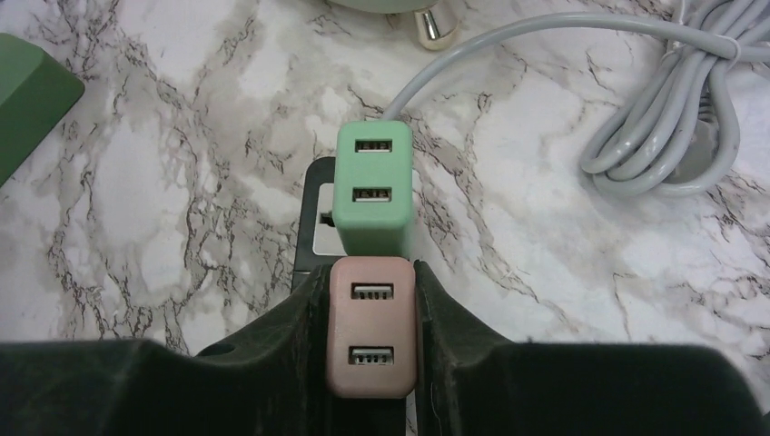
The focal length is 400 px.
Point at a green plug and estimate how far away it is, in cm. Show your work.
Pixel: (372, 206)
Edges: (334, 189), (411, 189)
Size in the image = 411 - 334 = 77 px
Real size ≈ 2.3 cm
Depth = focal length · real size / size in the image = 400 · 2.3 / 77 = 11.9 cm
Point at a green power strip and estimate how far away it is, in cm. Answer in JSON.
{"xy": [41, 90], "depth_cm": 22.3}
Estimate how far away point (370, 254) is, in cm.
13.4
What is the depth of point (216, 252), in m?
0.203
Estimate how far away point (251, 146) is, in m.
0.225
